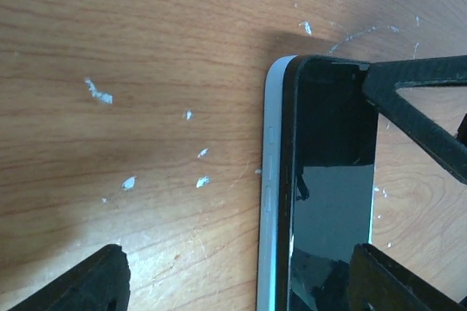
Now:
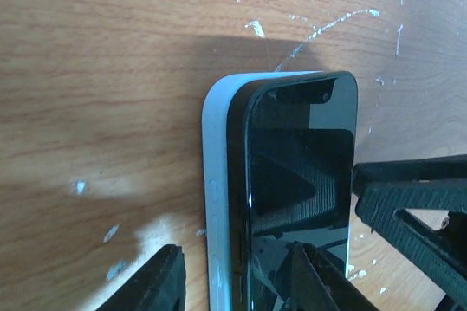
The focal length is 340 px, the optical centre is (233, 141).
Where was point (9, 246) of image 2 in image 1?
[146, 143]
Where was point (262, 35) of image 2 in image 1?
[310, 33]
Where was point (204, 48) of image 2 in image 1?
[271, 35]
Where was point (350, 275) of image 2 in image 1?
hidden
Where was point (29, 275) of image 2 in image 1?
[153, 167]
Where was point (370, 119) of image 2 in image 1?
hidden
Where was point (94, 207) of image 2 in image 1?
[195, 131]
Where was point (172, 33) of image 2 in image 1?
[252, 21]
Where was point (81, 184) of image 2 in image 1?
[189, 113]
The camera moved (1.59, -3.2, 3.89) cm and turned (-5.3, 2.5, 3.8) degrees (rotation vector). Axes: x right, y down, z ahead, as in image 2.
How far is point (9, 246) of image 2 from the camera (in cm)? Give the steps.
Same point in image 1: (146, 143)
Lens distortion: small
Corrected for the turn = (146, 143) rotated by (5.3, -2.5, -3.8) degrees = (129, 118)
Disparity in y = 118 - 246 = -128 px
Pixels from centre = 118 - 141 = -23 px
Depth = (focal length * move down - pixels from centre * move ahead) / disparity = (340 * (-3.2) - (-23) * 3.89) / (-128) = (-1088 - (-89.47)) / (-128) = -998.53 / (-128) = 7.8 cm
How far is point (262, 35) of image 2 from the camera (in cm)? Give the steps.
Same point in image 1: (310, 33)
Lens distortion: small
Corrected for the turn = (310, 33) rotated by (5.3, -2.5, -3.8) degrees = (288, -6)
Disparity in y = -6 - 35 = -41 px
Pixels from centre = -6 - 141 = -147 px
Depth = (focal length * move down - pixels from centre * move ahead) / disparity = (340 * (-3.2) - (-147) * 3.89) / (-41) = (-1088 - (-571.83)) / (-41) = -516.17 / (-41) = 12.6 cm
